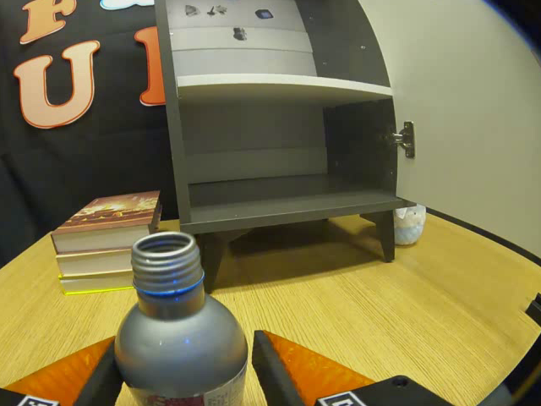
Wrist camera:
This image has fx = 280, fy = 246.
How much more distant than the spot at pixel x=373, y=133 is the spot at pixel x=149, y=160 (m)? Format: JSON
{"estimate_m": 0.221}
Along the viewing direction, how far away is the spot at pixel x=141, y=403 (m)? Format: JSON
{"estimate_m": 0.086}
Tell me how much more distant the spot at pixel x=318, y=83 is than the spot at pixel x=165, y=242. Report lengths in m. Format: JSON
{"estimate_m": 0.233}
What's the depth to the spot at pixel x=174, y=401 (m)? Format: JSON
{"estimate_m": 0.081}
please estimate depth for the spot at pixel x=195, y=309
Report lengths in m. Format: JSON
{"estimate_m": 0.096}
